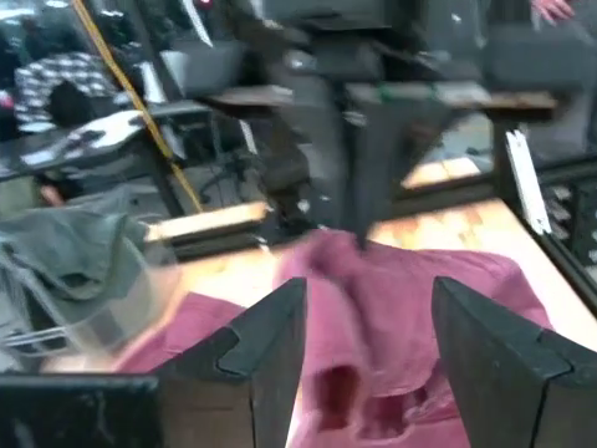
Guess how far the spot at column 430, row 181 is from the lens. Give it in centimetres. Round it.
73

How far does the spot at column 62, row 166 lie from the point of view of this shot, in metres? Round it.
1.88

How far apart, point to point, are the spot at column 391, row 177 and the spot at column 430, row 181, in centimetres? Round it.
58

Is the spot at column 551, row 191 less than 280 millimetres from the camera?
nope

